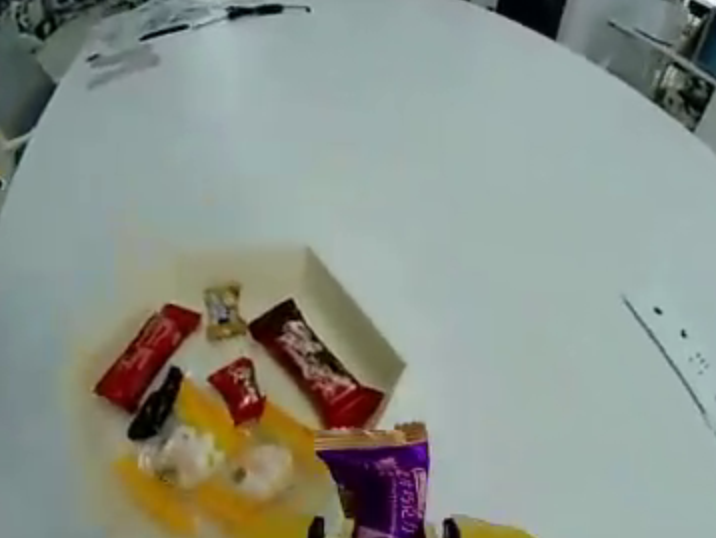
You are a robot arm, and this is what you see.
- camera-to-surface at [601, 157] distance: 502 mm
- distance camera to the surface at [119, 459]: 192 mm
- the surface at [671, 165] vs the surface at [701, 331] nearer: the surface at [701, 331]
